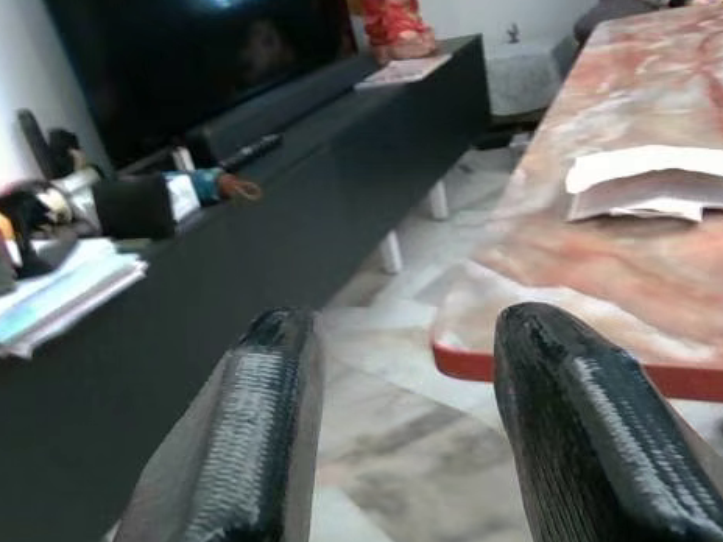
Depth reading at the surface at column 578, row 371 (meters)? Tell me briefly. The surface at column 578, row 371 is at a depth of 0.071m.
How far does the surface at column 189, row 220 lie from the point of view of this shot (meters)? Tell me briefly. The surface at column 189, row 220 appears at a camera distance of 1.053m.
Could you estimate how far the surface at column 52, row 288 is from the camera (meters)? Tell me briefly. Looking through the camera, the surface at column 52, row 288 is about 0.818m away.
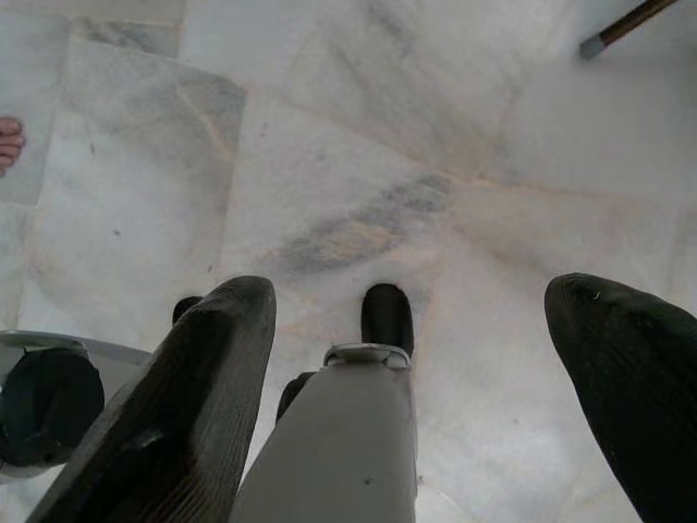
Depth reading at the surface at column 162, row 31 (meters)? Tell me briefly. The surface at column 162, row 31 is at a depth of 0.702m.
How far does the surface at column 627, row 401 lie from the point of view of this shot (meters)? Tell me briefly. The surface at column 627, row 401 appears at a camera distance of 0.073m.
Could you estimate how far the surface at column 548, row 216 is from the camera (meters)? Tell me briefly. Looking through the camera, the surface at column 548, row 216 is about 0.638m away.
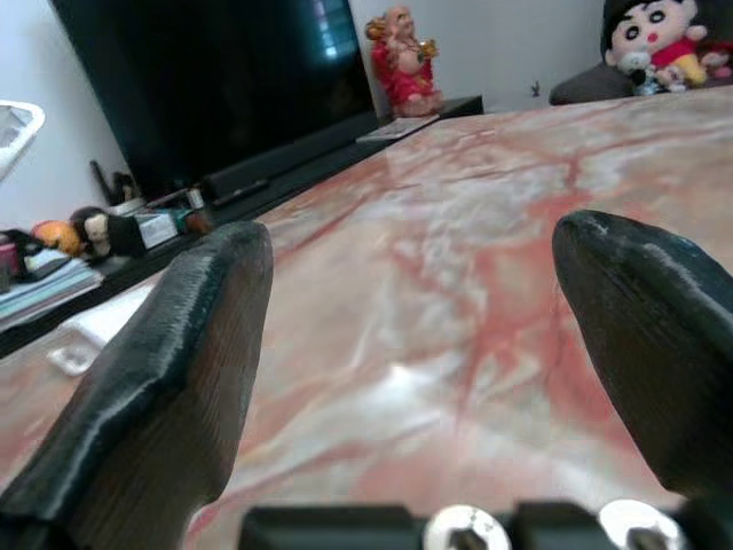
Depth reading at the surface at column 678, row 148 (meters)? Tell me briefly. The surface at column 678, row 148 is at a depth of 0.454m.
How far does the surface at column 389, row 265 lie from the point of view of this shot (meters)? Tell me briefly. The surface at column 389, row 265 appears at a camera distance of 0.382m.
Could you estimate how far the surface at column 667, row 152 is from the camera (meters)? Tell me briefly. Looking through the camera, the surface at column 667, row 152 is about 0.449m away.
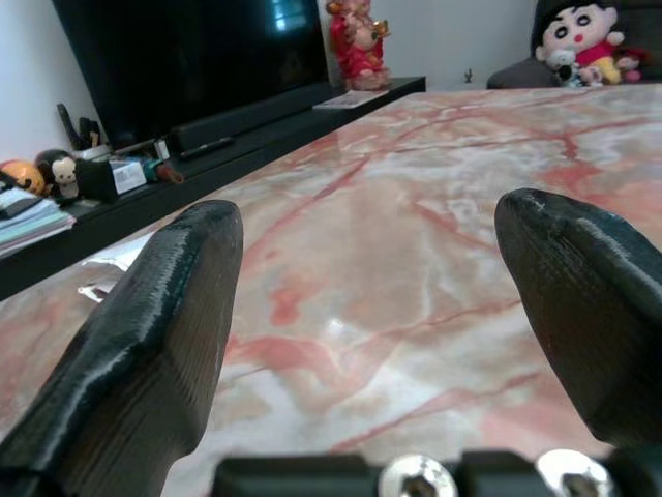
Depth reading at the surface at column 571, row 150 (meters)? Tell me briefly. The surface at column 571, row 150 is at a depth of 0.453m.
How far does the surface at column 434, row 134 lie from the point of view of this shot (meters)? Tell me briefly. The surface at column 434, row 134 appears at a camera distance of 0.583m.
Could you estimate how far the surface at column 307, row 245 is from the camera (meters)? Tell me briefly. Looking through the camera, the surface at column 307, row 245 is about 0.357m away.
